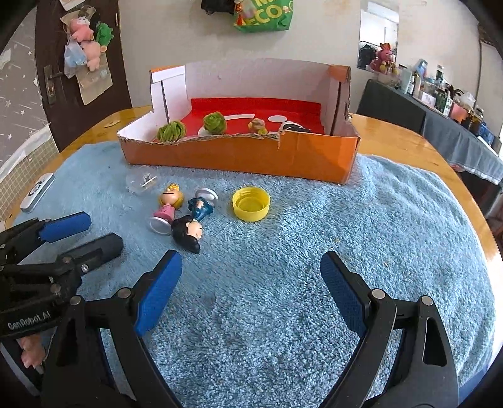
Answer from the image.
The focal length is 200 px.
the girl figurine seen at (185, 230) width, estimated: 0.8 inches
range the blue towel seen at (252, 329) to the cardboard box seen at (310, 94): 13.1 inches
